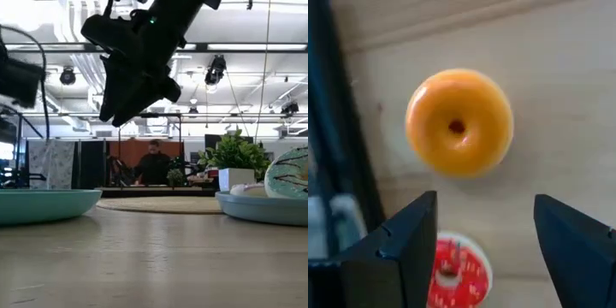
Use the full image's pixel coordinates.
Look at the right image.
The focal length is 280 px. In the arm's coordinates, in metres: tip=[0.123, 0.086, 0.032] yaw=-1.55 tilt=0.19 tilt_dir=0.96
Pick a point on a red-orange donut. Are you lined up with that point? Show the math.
Red-orange donut: pixel (458, 273)
Spot straight below the gripper: (495, 175)
Error right in the image: about -0.019 m
Error up in the image: about -0.053 m
Image right, in the arm's axes = (cos(yaw), sin(yaw)) = (cos(-1.55), sin(-1.55)) = (0.021, -1.000)
Image up, in the arm's axes = (-sin(yaw), cos(yaw)) = (1.000, 0.021)
Move = error right * image right + error up * image up = -0.019 * (0.021, -1.000) + (-0.053) * (1.000, 0.021) = (-0.053, 0.018) m
New position = tip + move = (0.123, 0.086) + (-0.053, 0.018) = (0.070, 0.104) m
Distance to move = sqrt((-0.053)^2 + 0.018^2) = 0.056 m
Lined up (within 0.02 m)? 0.056 >= 0.02, so no
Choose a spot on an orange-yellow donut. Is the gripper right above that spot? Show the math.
Orange-yellow donut: pixel (460, 121)
Spot straight below the gripper: (495, 175)
Error right in the image: about -0.015 m
Error up in the image: about 0.030 m
Image right, in the arm's axes = (cos(yaw), sin(yaw)) = (cos(-1.55), sin(-1.55)) = (0.021, -1.000)
Image up, in the arm's axes = (-sin(yaw), cos(yaw)) = (1.000, 0.021)
Move = error right * image right + error up * image up = -0.015 * (0.021, -1.000) + 0.030 * (1.000, 0.021) = (0.030, 0.016) m
New position = tip + move = (0.123, 0.086) + (0.030, 0.016) = (0.153, 0.102) m
Distance to move = sqrt(0.030^2 + 0.016^2) = 0.034 m
Lined up (within 0.02 m)? 0.034 >= 0.02, so no
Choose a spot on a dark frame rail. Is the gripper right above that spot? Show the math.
Dark frame rail: pixel (326, 128)
Spot straight below the gripper: (495, 175)
Error right in the image: about -0.086 m
Error up in the image: about 0.026 m
Image right, in the arm's axes = (cos(yaw), sin(yaw)) = (cos(-1.55), sin(-1.55)) = (0.021, -1.000)
Image up, in the arm's axes = (-sin(yaw), cos(yaw)) = (1.000, 0.021)
Move = error right * image right + error up * image up = -0.086 * (0.021, -1.000) + 0.026 * (1.000, 0.021) = (0.024, 0.087) m
New position = tip + move = (0.123, 0.086) + (0.024, 0.087) = (0.147, 0.173) m
Distance to move = sqrt(0.024^2 + 0.087^2) = 0.090 m
Lined up (within 0.02 m)? 0.090 >= 0.02, so no
